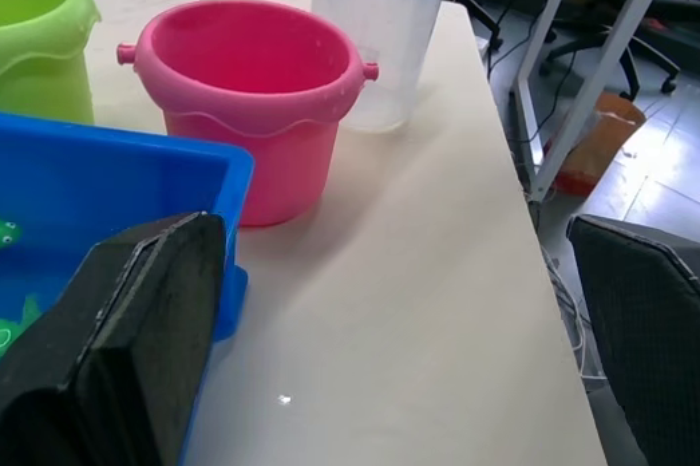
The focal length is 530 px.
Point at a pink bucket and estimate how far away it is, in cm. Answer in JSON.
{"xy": [256, 75], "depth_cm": 31.2}
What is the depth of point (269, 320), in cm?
25.6
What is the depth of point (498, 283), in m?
0.30
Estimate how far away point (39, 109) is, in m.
0.25
